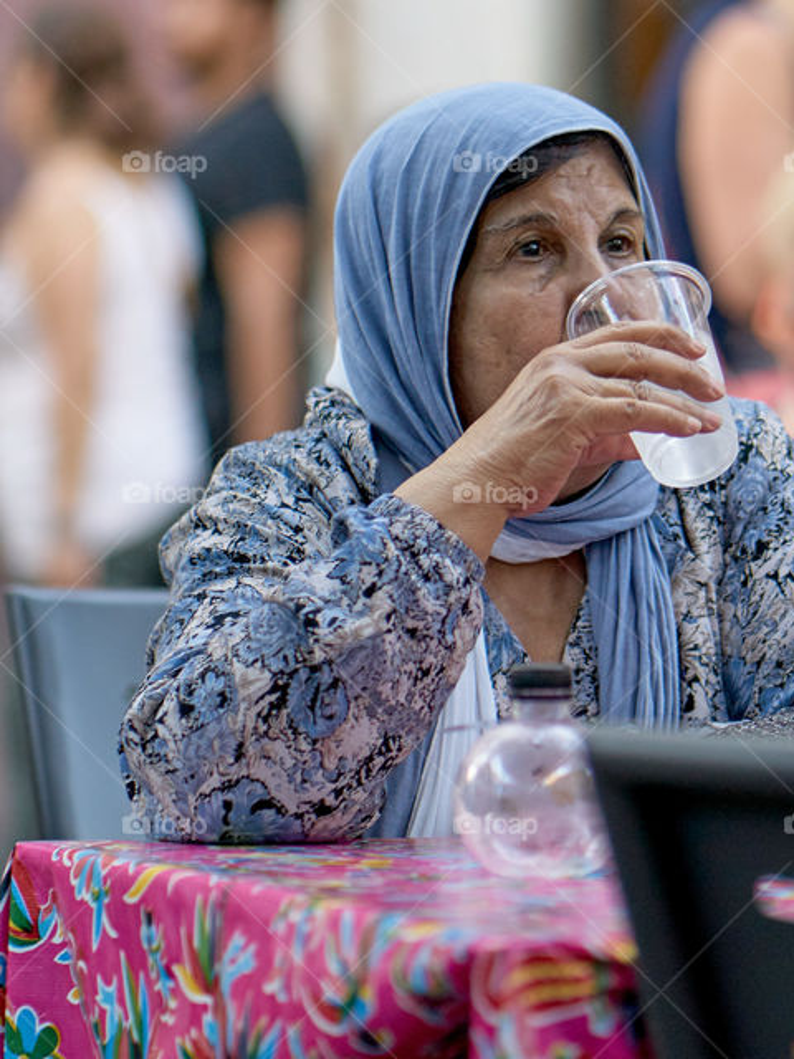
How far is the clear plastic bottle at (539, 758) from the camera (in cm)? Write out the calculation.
Edge pixels: (518, 664), (561, 879)
Actual size ≈ 14.4 cm
Size in pixels = sqrt((561 - 518)^2 + (879 - 664)^2) = 219 px
Focal length ≈ 3730 px
Depth = focal length * actual size / size in pixels = 3730 * 14.4 / 219 = 245.3 cm
